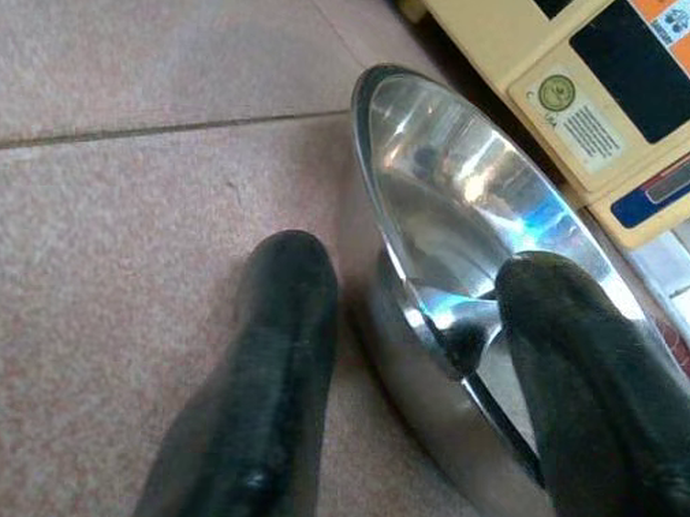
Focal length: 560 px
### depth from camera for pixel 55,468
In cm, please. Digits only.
7.1

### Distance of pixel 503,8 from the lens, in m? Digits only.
0.281

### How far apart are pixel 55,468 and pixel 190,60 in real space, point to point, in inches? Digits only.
4.2

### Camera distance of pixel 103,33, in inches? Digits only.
5.0

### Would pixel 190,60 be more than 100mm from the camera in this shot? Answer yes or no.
yes

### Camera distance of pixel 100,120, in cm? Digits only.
11.1

